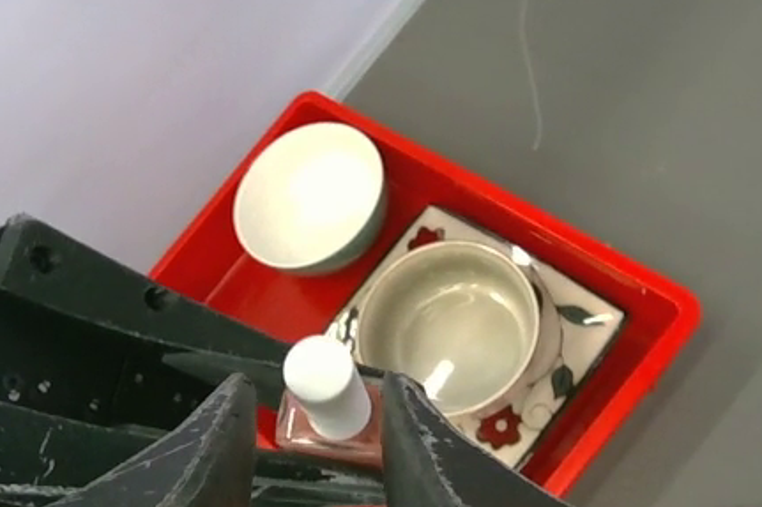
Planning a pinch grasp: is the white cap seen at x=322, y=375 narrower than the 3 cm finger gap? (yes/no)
Yes
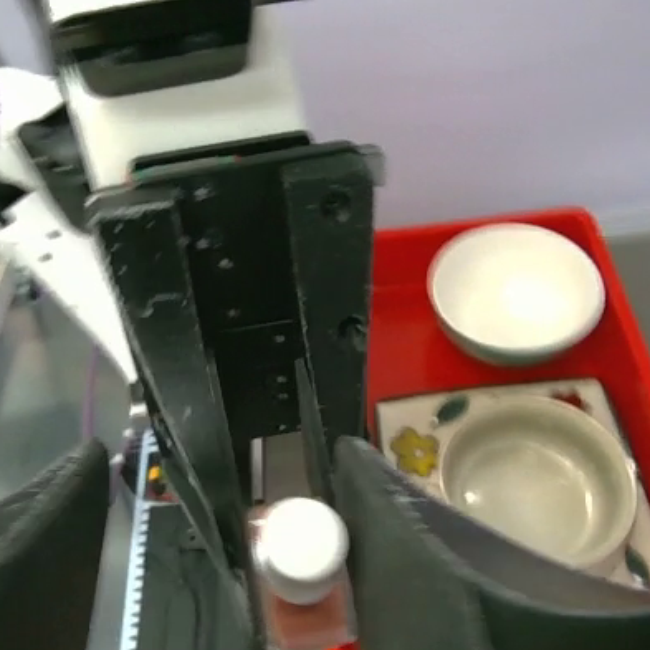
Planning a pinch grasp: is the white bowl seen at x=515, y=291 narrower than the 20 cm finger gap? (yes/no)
Yes
